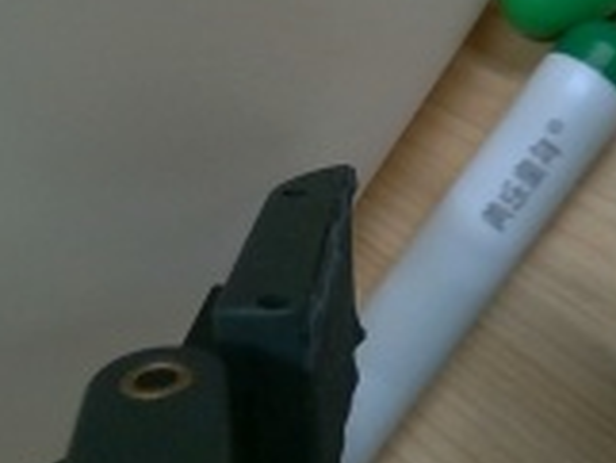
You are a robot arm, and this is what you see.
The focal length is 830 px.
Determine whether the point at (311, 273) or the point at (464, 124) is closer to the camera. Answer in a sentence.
Weighing the point at (311, 273) against the point at (464, 124) for camera distance, the nearer is the point at (311, 273).
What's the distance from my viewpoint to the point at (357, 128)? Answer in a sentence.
The camera is separated from the point at (357, 128) by 12.1 centimetres.
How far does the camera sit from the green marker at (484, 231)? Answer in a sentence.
In camera coordinates, the green marker at (484, 231) has a depth of 12.0 centimetres.
